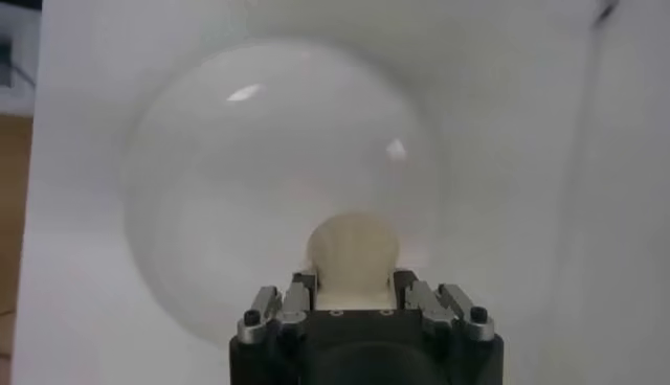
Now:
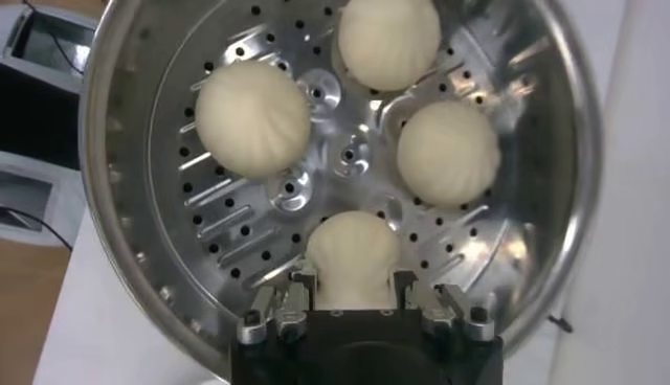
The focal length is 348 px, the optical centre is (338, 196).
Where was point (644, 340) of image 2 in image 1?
out of view
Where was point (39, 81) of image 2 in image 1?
out of view
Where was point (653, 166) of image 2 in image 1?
out of view
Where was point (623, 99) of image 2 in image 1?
out of view
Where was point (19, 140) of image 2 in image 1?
out of view
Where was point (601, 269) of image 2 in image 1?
out of view
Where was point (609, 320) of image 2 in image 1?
out of view
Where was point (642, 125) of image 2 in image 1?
out of view
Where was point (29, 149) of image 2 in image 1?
out of view
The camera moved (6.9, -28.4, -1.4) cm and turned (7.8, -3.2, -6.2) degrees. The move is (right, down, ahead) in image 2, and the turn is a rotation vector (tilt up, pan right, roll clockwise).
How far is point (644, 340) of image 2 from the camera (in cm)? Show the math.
Match in image 1: out of view, so can't triangulate
Depth ≈ 36.8 cm
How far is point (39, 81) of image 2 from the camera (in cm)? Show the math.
Match in image 1: out of view, so can't triangulate
Depth ≈ 74.3 cm
